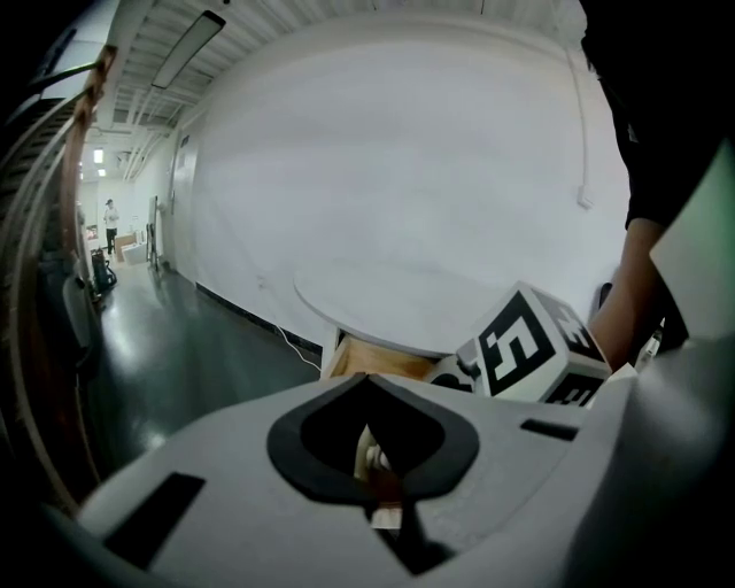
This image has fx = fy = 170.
### camera to the spot at (x=284, y=224) distance pls
Measure in cm. Roughly is fine.
The camera is 103 cm from the spot at (x=284, y=224).

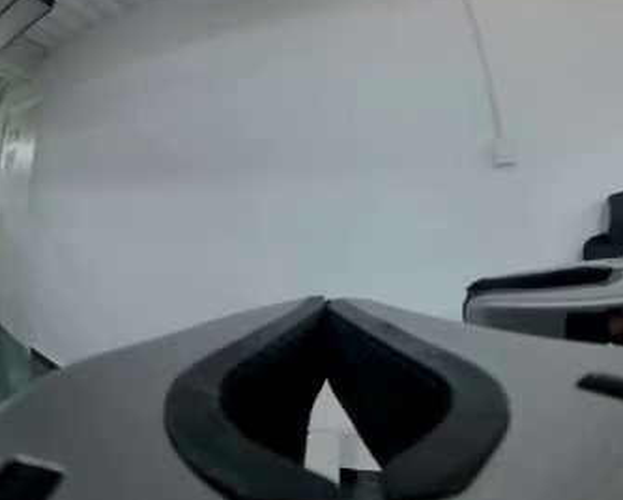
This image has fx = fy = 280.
### camera to the spot at (x=212, y=190) distance pls
Measure in cm. Roughly is fine.
The camera is 127 cm from the spot at (x=212, y=190).

